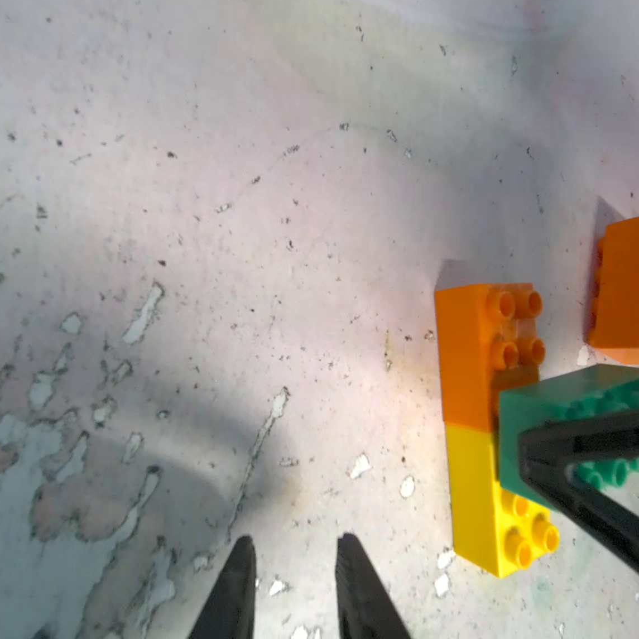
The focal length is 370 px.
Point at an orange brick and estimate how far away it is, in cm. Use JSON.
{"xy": [493, 349], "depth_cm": 12.8}
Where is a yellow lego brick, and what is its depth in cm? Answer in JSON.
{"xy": [504, 531], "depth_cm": 13.1}
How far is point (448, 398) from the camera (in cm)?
14.2
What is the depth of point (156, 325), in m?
0.10
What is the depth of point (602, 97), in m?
0.21
